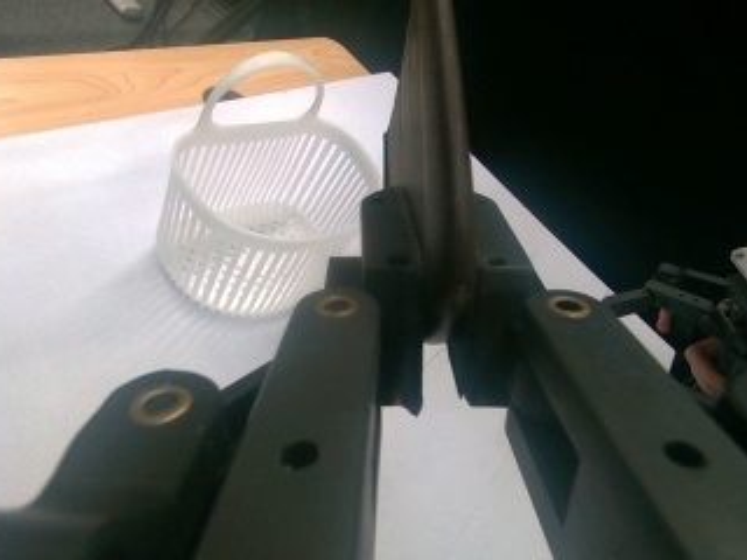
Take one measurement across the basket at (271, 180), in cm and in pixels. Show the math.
Physical size: about 15.1 cm
Edges: (191, 297), (319, 110)
Size in pixels = sqrt((319 - 191)^2 + (297 - 110)^2) = 227 px
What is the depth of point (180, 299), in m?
0.329
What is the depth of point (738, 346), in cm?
36.6
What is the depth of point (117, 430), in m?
0.057
